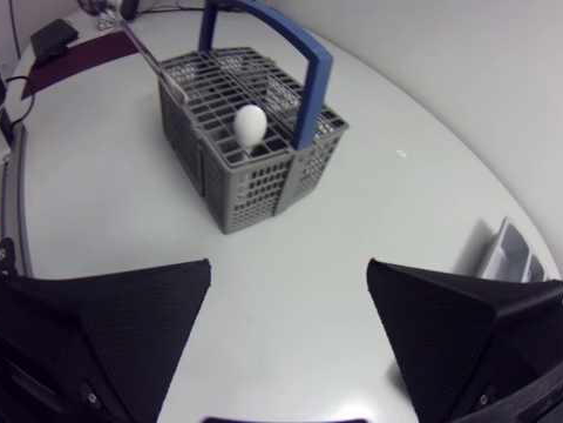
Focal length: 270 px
What's the depth of pixel x=232, y=91 in this frame?
(a) 49.8 centimeters
(b) 168.4 centimeters
(c) 27.1 centimeters
(d) 91.6 centimeters
-> (c)
Has pixel x=347, y=242 got more than 20 centimeters of space between it and the camera?
(a) Yes
(b) No
-> (a)
Estimate the camera's range to pixel x=332, y=78.
(a) 58.6 centimeters
(b) 26.9 centimeters
-> (a)
What's the camera depth reading for pixel x=290, y=102?
(a) 27.6 centimeters
(b) 17.8 centimeters
-> (a)
Tell me if pixel x=314, y=307 is nearer to the camera than 40 centimeters.
(a) Yes
(b) No
-> (a)
Check which of pixel x=197, y=113 and pixel x=235, y=260 is farther from the camera.
(a) pixel x=235, y=260
(b) pixel x=197, y=113
-> (a)
what is distance between pixel x=314, y=307 and pixel x=347, y=242
(a) 9.8 centimeters
(b) 5.1 centimeters
-> (a)
How far is pixel x=197, y=113 away from pixel x=290, y=102?
(a) 3.6 centimeters
(b) 10.1 centimeters
(c) 16.8 centimeters
(d) 6.1 centimeters
-> (b)
